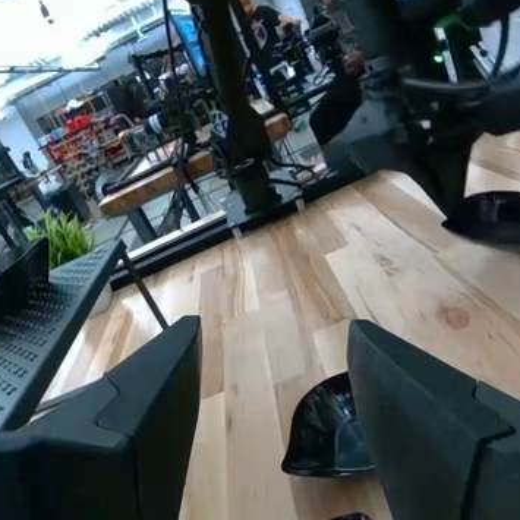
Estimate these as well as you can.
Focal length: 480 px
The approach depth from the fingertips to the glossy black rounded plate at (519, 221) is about 30.5 centimeters.
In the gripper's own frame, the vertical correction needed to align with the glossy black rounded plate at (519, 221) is 5.4 centimeters down.
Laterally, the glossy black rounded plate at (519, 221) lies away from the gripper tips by 23.4 centimeters to the right.
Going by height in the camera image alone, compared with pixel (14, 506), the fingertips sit higher.
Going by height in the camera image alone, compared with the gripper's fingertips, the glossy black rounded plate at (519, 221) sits higher.
